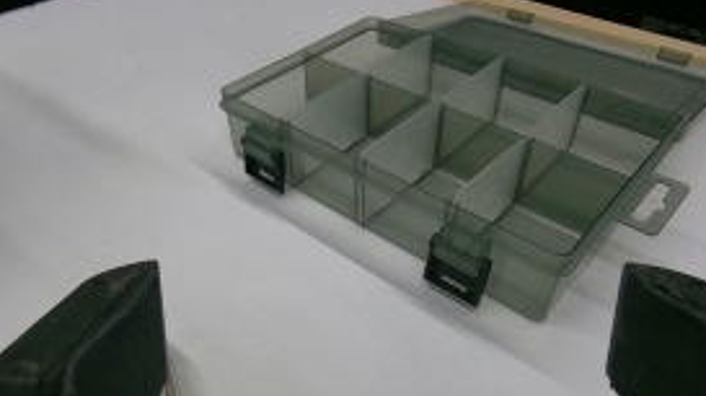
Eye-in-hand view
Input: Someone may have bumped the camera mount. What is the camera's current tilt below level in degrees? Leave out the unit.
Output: 39
